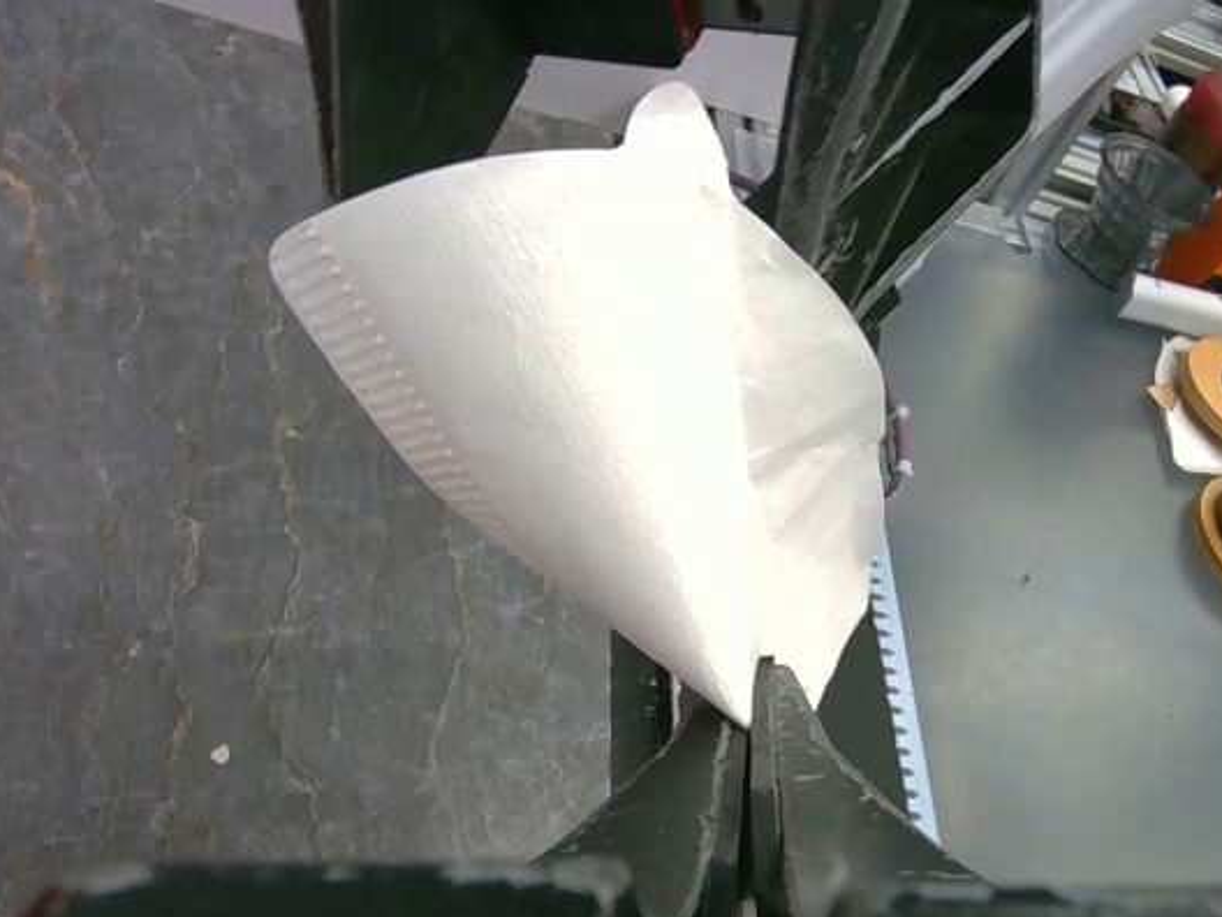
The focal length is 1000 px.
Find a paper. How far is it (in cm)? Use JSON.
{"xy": [593, 348], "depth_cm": 11.8}
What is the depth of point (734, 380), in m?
0.133
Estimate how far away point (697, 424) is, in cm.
12.4
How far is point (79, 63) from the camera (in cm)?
53.6
